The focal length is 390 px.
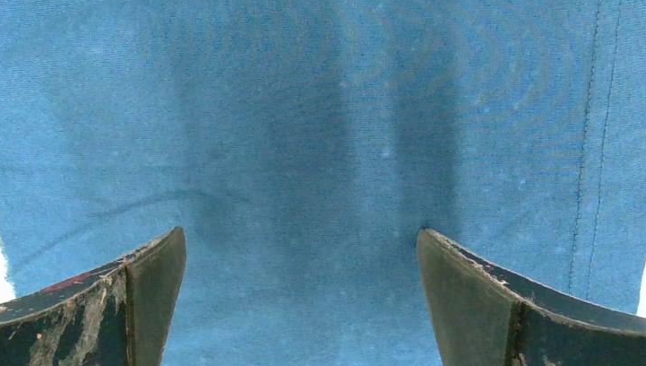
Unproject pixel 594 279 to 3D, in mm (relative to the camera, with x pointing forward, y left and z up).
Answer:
(150, -104, -37)

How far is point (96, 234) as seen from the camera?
0.16m

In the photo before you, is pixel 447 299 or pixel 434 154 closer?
pixel 447 299

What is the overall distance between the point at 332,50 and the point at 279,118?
0.103ft

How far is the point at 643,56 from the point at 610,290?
8.6cm

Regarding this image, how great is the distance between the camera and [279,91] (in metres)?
0.14

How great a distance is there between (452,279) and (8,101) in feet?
0.59

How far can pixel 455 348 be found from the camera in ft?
0.37

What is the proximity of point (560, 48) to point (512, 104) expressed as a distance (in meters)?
0.02

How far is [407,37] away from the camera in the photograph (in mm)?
137

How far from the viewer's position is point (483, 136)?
14.2 centimetres

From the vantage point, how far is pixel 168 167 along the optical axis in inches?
6.02

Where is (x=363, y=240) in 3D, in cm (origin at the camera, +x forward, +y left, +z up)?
(15.4, -1.6, -2.3)

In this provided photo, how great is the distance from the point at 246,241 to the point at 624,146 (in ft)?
0.47

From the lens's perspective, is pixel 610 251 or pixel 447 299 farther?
pixel 610 251

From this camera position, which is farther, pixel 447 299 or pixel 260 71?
pixel 260 71

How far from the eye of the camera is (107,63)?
5.74 inches

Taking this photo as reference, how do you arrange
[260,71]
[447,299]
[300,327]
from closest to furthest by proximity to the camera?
1. [447,299]
2. [260,71]
3. [300,327]

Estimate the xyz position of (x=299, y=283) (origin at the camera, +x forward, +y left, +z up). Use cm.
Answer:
(15.9, 1.0, -4.1)

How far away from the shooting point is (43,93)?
0.493 ft

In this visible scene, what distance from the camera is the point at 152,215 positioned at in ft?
0.52

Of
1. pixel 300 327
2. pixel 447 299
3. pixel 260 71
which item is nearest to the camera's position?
pixel 447 299

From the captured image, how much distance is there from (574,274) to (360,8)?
5.06 inches
